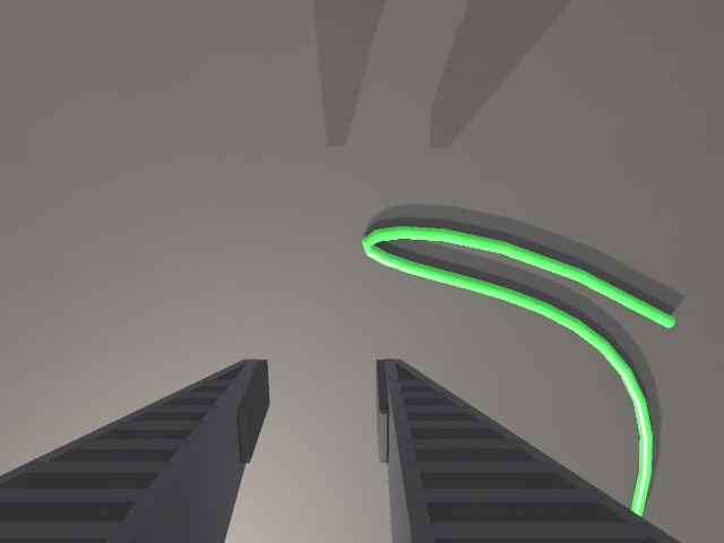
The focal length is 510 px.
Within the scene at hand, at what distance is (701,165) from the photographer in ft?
0.551

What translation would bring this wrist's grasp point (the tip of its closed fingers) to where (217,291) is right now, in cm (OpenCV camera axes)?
(-4.2, -2.0, 5.8)

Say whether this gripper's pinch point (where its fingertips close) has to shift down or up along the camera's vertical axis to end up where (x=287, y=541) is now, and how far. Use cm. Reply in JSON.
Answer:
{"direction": "down", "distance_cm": 8.8}

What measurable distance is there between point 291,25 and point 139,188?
0.074m

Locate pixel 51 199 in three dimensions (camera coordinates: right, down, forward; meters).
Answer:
(-0.107, -0.025, 0.176)

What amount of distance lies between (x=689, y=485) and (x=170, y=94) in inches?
9.63

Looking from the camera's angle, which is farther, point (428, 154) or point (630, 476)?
point (630, 476)

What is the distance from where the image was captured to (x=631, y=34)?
0.156 metres

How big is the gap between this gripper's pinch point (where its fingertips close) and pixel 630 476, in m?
0.152

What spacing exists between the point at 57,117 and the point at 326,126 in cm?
8.8

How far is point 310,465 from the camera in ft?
0.680

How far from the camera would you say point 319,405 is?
0.199 m

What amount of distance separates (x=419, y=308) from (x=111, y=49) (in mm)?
132

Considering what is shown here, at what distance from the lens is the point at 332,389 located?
0.196m

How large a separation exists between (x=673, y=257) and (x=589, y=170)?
4.4cm

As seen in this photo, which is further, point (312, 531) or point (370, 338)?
point (312, 531)

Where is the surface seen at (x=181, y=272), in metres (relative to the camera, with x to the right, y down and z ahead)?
(-0.065, 0.000, 0.183)

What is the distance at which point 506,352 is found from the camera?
19.0cm

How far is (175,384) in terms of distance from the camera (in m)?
0.197

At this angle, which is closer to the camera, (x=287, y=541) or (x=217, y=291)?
(x=217, y=291)

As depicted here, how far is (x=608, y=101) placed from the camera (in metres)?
0.162

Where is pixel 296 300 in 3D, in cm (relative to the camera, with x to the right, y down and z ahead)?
(-2.4, 1.0, 18.5)

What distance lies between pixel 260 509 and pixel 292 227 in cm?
12.2

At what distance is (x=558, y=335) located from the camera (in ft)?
0.615

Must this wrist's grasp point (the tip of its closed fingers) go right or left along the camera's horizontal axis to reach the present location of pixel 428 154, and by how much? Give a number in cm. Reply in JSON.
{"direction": "right", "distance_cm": 3.2}
